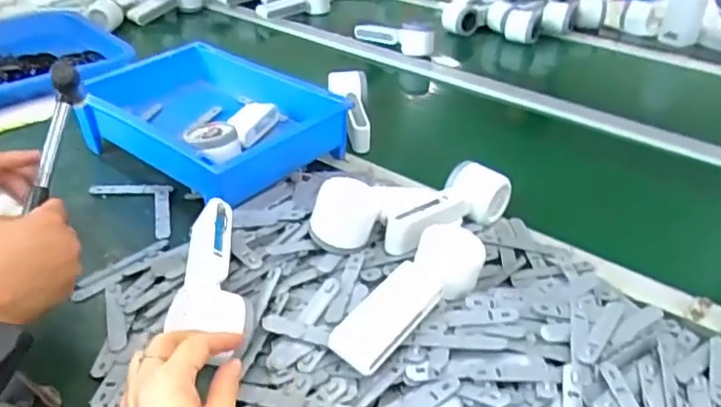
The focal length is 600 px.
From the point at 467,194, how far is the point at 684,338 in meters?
0.240

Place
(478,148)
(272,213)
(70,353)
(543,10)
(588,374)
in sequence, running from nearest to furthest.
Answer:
(588,374), (70,353), (272,213), (543,10), (478,148)

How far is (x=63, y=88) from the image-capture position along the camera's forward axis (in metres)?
0.542

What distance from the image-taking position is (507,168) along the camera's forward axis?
7.309ft

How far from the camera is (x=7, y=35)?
43.65 inches

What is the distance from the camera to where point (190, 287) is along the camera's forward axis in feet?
1.686

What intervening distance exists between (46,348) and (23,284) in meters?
0.087

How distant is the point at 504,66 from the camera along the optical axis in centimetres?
125.4

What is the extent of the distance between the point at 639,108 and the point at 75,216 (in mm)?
1179

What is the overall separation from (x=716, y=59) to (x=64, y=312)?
4.108 feet

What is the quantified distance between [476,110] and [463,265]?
179.3cm

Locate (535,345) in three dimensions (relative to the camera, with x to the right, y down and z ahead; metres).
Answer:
(0.142, 0.116, 0.487)

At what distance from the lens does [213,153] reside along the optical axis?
0.637 metres

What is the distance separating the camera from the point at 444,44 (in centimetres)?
128.6

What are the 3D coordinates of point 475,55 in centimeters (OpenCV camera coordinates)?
(25.0, -32.1, 129.8)

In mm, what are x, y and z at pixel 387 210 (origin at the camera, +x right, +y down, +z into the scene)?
(26, 7, 590)

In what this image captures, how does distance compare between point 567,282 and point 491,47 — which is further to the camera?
point 491,47

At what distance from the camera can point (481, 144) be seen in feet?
7.456

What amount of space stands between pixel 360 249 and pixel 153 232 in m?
0.239

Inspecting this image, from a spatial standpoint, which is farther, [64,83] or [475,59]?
[475,59]

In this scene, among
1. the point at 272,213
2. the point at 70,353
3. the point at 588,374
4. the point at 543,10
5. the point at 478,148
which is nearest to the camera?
the point at 588,374

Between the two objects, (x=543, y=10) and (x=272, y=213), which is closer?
(x=272, y=213)

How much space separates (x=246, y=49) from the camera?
4.661 feet
